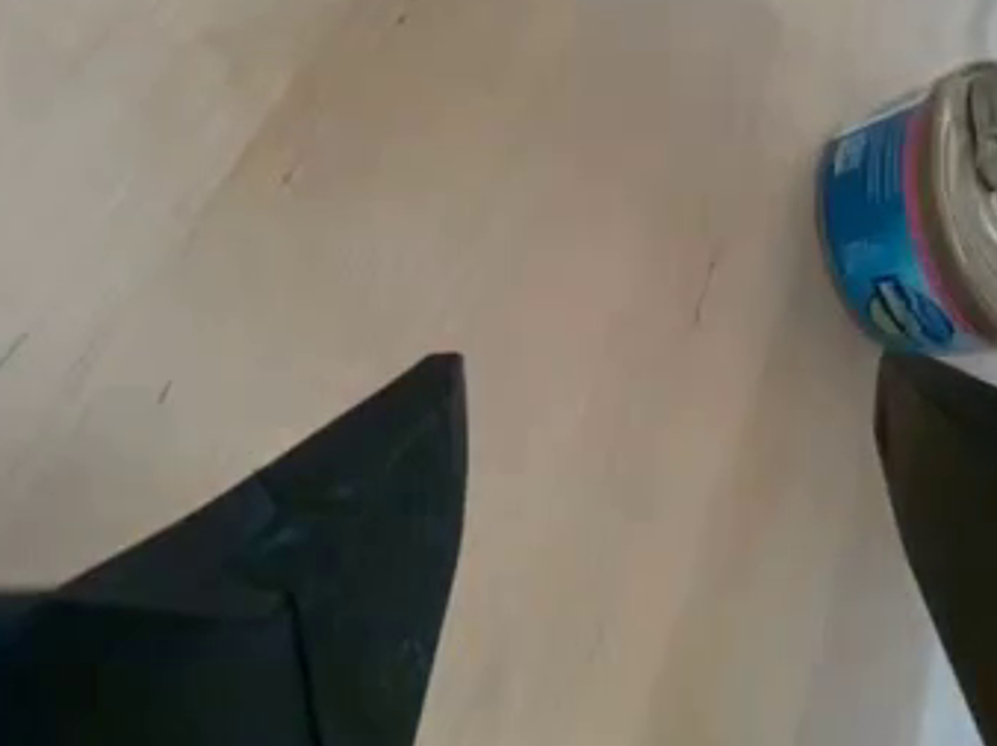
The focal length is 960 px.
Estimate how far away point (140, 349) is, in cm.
16.4
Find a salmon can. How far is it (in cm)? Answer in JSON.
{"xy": [951, 190], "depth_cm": 25.6}
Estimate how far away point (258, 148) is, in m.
0.184
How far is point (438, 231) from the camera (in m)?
0.205
